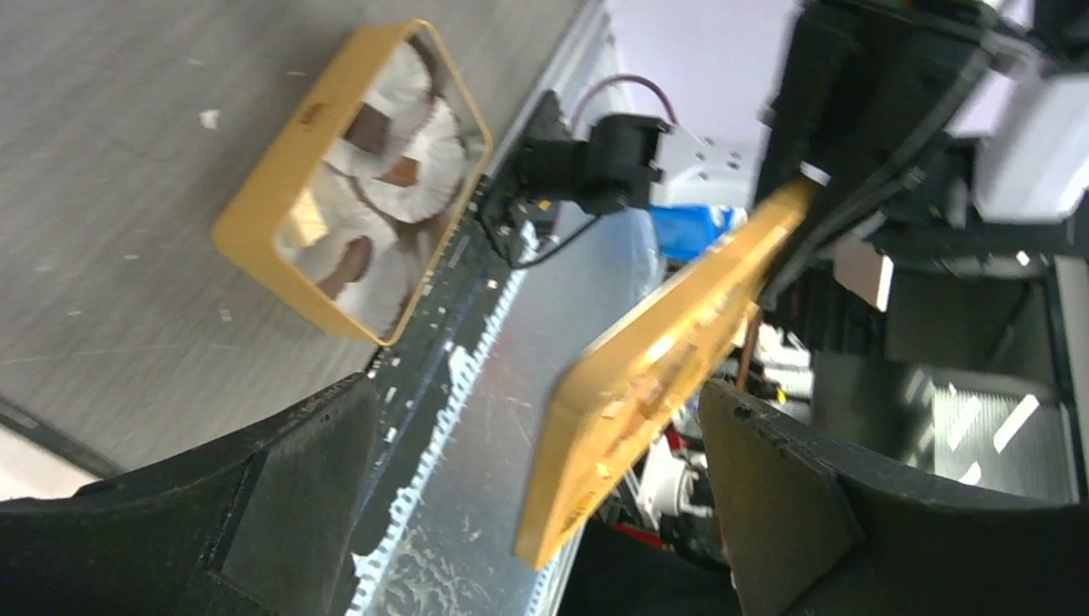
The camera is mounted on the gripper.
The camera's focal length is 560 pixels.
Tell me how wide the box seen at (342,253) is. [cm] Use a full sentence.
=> For the box seen at (342,253), the width is 13.4 cm.
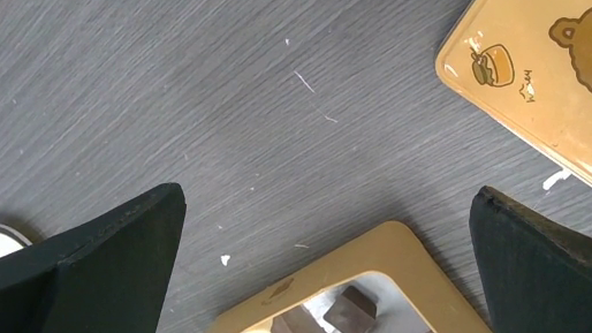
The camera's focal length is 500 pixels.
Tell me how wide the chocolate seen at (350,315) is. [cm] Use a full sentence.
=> For the chocolate seen at (350,315), the width is 2.7 cm.
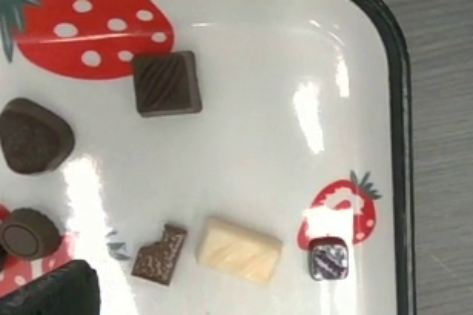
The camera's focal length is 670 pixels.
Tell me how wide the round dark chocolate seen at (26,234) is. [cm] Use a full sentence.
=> For the round dark chocolate seen at (26,234), the width is 2.3 cm.
